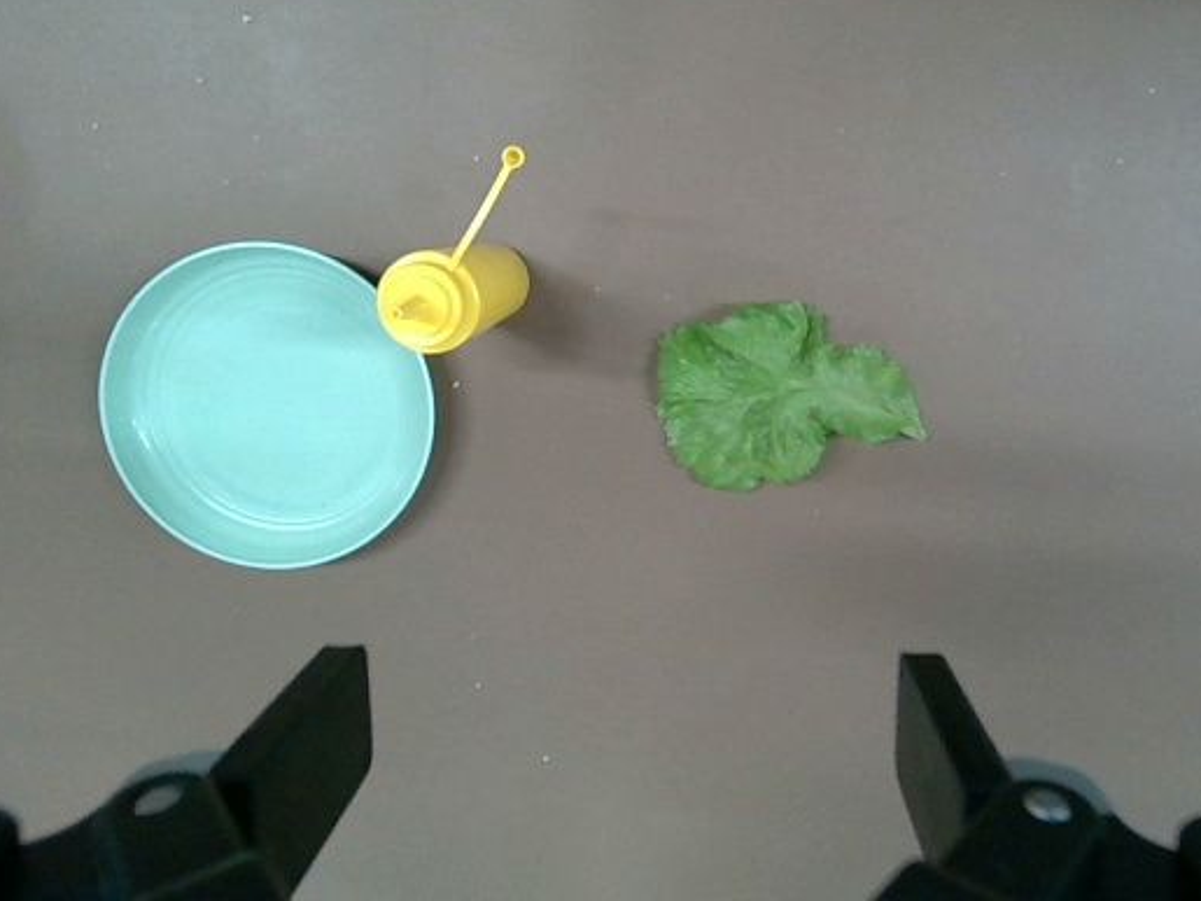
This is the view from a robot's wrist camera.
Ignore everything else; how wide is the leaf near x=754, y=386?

~14.4 cm.

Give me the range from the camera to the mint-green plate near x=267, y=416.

~55.5 cm.

